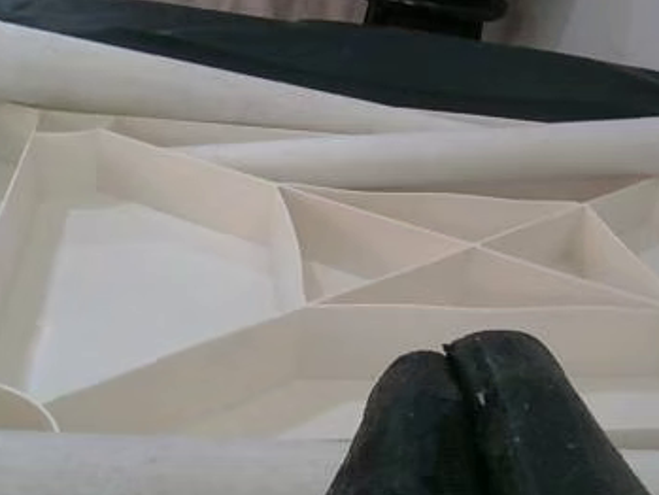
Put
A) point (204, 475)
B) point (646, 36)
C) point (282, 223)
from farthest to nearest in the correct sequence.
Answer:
point (646, 36)
point (282, 223)
point (204, 475)

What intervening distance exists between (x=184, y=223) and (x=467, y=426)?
31.2 centimetres

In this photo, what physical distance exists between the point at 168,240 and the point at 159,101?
0.09 m

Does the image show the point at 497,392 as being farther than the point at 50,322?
No

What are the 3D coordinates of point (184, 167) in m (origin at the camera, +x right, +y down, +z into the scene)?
(-0.068, -0.038, 0.381)

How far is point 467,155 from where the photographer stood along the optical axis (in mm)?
409

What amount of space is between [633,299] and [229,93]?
0.23m

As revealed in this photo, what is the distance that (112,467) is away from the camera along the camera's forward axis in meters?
0.16

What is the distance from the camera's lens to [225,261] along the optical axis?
0.35 m

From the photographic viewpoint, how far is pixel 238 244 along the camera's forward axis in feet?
1.20

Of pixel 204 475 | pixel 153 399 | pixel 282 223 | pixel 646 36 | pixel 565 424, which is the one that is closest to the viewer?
pixel 565 424

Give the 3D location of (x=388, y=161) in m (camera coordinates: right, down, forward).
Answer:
(0.031, -0.044, 0.401)

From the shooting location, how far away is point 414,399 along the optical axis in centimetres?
8.0

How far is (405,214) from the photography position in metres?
0.38

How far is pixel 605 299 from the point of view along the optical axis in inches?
12.50

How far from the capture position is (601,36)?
3.302 feet

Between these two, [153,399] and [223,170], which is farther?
[223,170]

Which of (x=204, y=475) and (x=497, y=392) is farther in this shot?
(x=204, y=475)

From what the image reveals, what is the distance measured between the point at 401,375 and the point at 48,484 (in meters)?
0.10

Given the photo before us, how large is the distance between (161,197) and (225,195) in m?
0.03

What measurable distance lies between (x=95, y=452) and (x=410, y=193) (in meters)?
0.25

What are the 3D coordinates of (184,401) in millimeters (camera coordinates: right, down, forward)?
(-44, 47, 241)

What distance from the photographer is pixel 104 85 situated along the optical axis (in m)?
0.40
